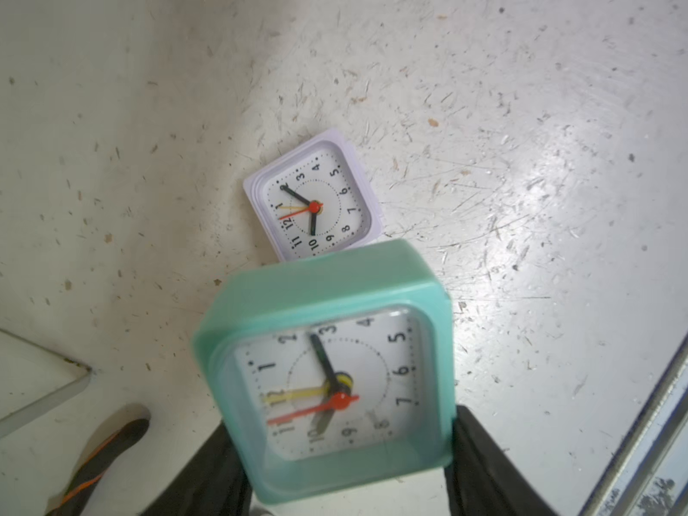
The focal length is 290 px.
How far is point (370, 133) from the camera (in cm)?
17.4
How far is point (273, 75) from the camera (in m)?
0.175
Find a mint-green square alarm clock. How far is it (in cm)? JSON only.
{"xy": [324, 336], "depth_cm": 7.3}
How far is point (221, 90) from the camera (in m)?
0.178
